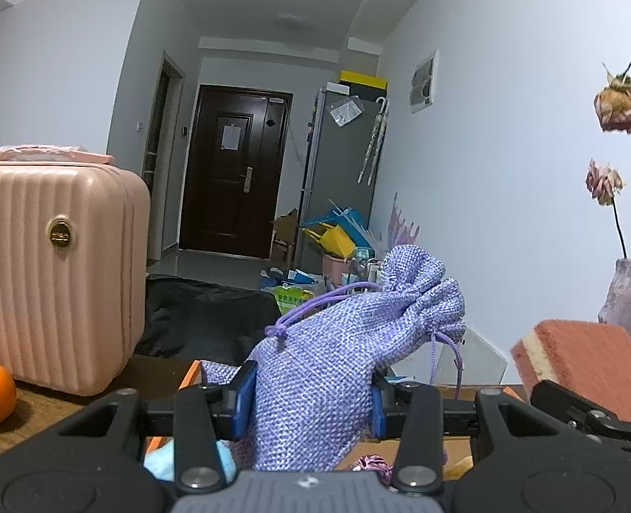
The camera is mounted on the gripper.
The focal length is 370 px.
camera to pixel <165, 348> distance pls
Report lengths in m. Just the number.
1.115
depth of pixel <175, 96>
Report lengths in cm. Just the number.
357.8
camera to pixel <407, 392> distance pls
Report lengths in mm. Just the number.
103
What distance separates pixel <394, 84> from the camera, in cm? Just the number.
265.0
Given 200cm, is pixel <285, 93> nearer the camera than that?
No
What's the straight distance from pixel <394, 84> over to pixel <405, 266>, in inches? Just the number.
113.7
